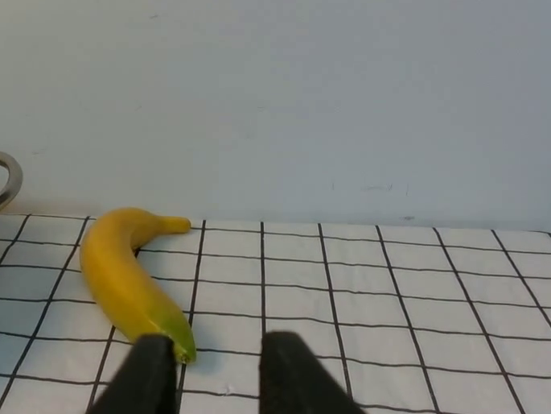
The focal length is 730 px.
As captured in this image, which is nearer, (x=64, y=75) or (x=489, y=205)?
(x=64, y=75)

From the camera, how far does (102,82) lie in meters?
0.559

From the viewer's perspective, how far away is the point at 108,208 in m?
0.608

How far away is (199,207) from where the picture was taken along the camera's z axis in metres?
0.613

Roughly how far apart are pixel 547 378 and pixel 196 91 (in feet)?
1.031

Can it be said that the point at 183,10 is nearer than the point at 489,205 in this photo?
Yes

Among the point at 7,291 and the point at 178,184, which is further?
the point at 178,184

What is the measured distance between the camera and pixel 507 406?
43.5cm

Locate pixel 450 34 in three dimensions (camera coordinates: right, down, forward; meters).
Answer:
(0.130, -0.129, 0.564)

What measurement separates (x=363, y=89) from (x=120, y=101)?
0.626 ft

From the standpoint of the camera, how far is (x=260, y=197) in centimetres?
61.4

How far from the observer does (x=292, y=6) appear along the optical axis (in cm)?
54.5

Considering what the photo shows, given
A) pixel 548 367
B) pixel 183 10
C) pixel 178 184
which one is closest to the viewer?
pixel 548 367

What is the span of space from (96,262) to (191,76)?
0.564ft

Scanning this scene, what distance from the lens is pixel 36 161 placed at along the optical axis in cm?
58.4

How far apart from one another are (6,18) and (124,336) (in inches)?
10.25

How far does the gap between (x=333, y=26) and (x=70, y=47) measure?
0.657 feet

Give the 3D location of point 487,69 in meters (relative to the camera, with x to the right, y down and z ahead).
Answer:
(0.161, -0.105, 0.578)

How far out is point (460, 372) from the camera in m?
0.459

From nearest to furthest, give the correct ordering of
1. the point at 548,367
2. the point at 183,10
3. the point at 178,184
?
1. the point at 548,367
2. the point at 183,10
3. the point at 178,184

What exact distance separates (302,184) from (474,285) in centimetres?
15.5

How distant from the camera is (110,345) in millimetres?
446

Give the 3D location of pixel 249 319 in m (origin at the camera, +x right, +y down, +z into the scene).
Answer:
(-0.017, 0.075, 0.487)
